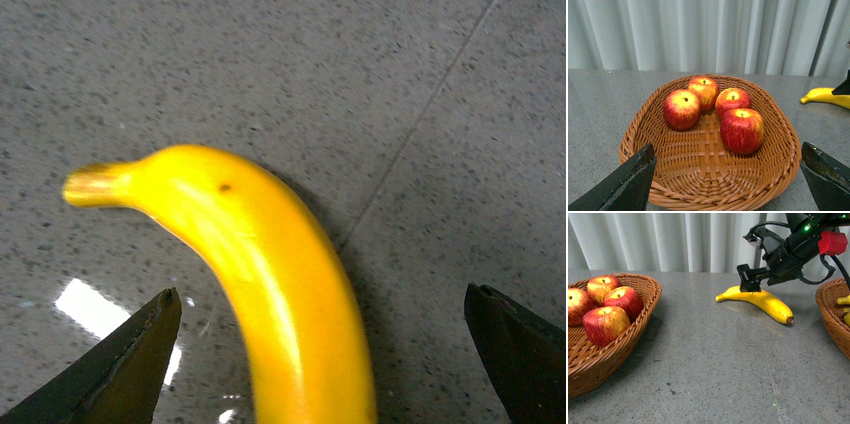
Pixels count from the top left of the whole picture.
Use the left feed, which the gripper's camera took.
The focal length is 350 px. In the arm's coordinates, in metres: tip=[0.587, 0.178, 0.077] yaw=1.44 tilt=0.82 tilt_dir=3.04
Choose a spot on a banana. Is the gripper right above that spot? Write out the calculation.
Banana: at (266, 283)
Where the gripper would land: (310, 295)
Gap right in the picture ≈ -0.014 m
Gap up in the picture ≈ 0.003 m
Picture right, in the arm's axes = (cos(yaw), sin(yaw)) = (cos(1.44), sin(1.44)) = (0.130, 0.991)
Picture up, in the arm's axes = (-sin(yaw), cos(yaw)) = (-0.991, 0.130)
Move = gap right × picture right + gap up × picture up = -0.014 × (0.130, 0.991) + 0.003 × (-0.991, 0.130) = (-0.005, -0.013) m
New position = tip + move = (0.587, 0.178) + (-0.005, -0.013) = (0.582, 0.165) m
Length of the move = √((-0.005)² + (-0.013)²) = 0.014 m
Lined up (within 0.02 m)? 0.014 < 0.02, so yes
